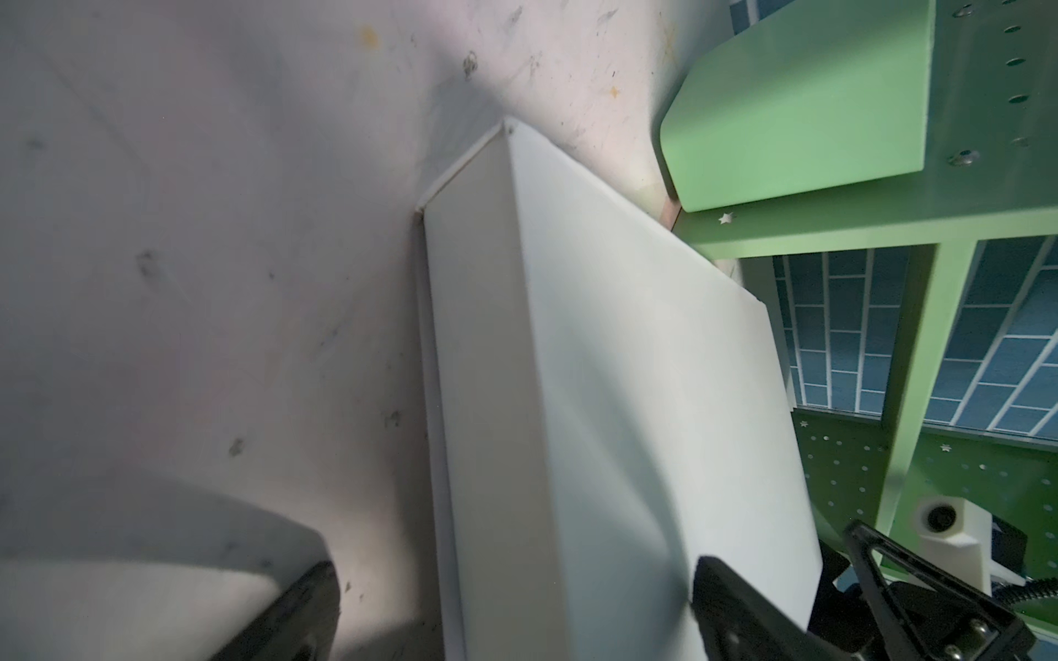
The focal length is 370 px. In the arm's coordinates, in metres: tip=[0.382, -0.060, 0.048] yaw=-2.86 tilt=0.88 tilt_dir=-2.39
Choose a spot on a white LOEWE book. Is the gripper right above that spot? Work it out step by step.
White LOEWE book: pixel (615, 458)
Where the gripper would land: (511, 576)
Gap right in the picture ≈ 0.014 m
Gap up in the picture ≈ 0.030 m
Picture right, in the arm's axes = (cos(yaw), sin(yaw)) = (cos(-2.86), sin(-2.86)) = (-0.961, -0.278)
Picture up, in the arm's axes = (-sin(yaw), cos(yaw)) = (0.278, -0.961)
Move = gap right × picture right + gap up × picture up = 0.014 × (-0.961, -0.278) + 0.030 × (0.278, -0.961) = (-0.005, -0.033) m
Goal = tip + move = (0.382, -0.060) + (-0.005, -0.033) = (0.377, -0.093) m
Length of the move = √((-0.005)² + (-0.033)²) = 0.033 m
Lined up (within 0.02 m)? 0.033 ≥ 0.02, so no
